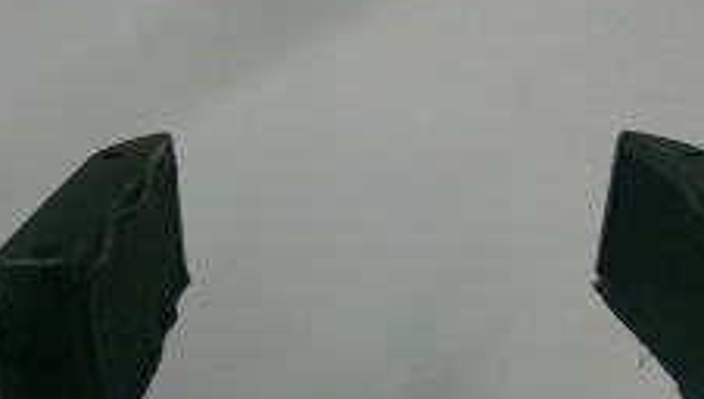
Quick one: depth of the point at [356, 328] in mm?

It's 166 mm away.

Measure the straight-line distance from the point at [157, 42] to the point at [356, 328]. Report lengths in mm.

I get 124 mm.

How far would I have to move to get from the point at [450, 250] to the point at [353, 141] in a straight line in mm?

I get 47 mm.

What is the Euclidean distance between the point at [272, 107] and the point at [98, 344] in mm?

Roughly 144 mm.

What's the distance from my viewpoint to the point at [353, 141] in mm?

206 mm, roughly.

I want the depth gap: how far behind the point at [216, 397] is the point at [157, 42] in mm?

Around 75 mm, I think.

